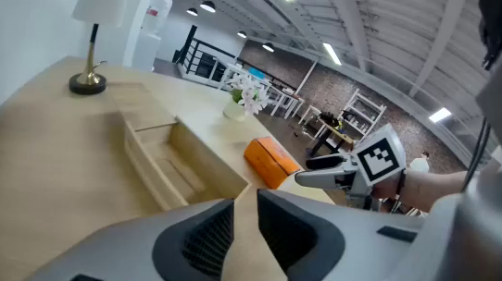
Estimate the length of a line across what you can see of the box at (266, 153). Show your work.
Actual size ≈ 14.0 cm
Endpoints: (255, 139), (286, 178)
Size in pixels = sqrt((286 - 255)^2 + (178 - 139)^2) = 50 px
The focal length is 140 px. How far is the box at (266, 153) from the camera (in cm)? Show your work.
Distance from the camera = focal length * actual size / size in pixels = 140 * 14.0 / 50 = 39.2 cm
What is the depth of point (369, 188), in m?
0.170
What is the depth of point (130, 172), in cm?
21.1
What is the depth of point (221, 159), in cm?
25.5
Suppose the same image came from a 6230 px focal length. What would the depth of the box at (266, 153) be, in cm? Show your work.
Distance from the camera = focal length * actual size / size in pixels = 6230 * 14.0 / 50 = 1744.4 cm
